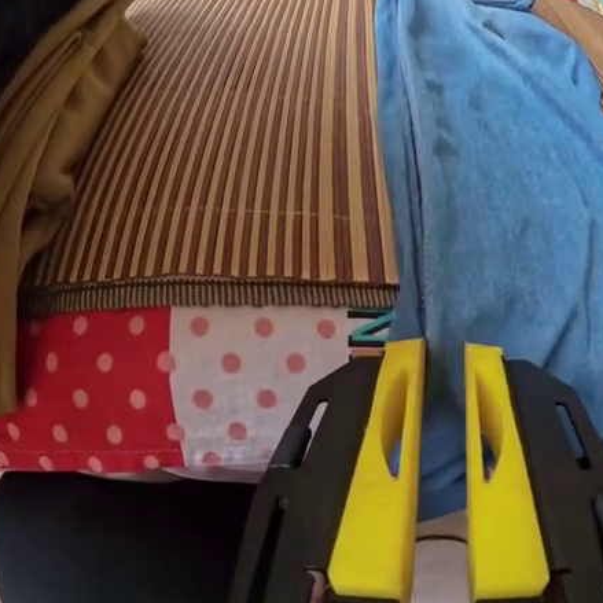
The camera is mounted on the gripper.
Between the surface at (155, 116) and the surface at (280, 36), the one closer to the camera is the surface at (155, 116).
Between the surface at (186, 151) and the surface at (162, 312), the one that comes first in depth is the surface at (162, 312).
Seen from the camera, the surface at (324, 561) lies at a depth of 6.2 centimeters.
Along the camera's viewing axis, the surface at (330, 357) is 22.8 centimeters out.
